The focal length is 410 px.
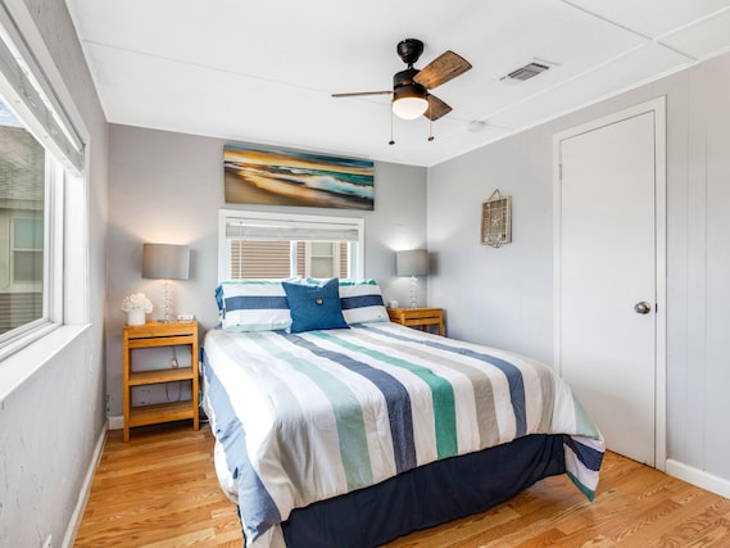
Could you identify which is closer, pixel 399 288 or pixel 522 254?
pixel 522 254

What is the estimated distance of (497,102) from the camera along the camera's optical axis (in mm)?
2898

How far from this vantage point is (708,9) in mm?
1863

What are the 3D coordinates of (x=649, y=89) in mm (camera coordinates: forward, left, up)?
(2523, -1752, 1136)

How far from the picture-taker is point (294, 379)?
73.6 inches

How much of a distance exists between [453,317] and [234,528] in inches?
111

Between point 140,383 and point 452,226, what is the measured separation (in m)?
3.05

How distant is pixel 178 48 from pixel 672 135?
111 inches

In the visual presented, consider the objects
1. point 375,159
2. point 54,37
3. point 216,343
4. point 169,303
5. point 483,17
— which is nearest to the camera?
point 54,37

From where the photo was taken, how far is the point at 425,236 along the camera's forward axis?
4.56 meters

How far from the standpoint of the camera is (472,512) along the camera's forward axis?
196 cm

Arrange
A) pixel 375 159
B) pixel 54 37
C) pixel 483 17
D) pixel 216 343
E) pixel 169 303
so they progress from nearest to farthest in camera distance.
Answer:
pixel 54 37, pixel 483 17, pixel 216 343, pixel 169 303, pixel 375 159

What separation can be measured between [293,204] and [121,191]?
138 cm

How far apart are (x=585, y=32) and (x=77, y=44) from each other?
2515 millimetres

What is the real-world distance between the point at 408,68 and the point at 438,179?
229 centimetres

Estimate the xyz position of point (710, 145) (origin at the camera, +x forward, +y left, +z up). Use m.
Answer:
(2.25, -1.89, 0.70)

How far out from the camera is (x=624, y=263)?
2655 millimetres

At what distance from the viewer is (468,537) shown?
72.7 inches

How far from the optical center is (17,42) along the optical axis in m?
1.18

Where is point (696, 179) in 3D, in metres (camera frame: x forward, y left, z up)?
(2.31, -1.86, 0.53)

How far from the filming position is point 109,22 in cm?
198

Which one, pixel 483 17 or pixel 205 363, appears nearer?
pixel 483 17

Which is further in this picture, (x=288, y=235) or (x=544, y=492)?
(x=288, y=235)
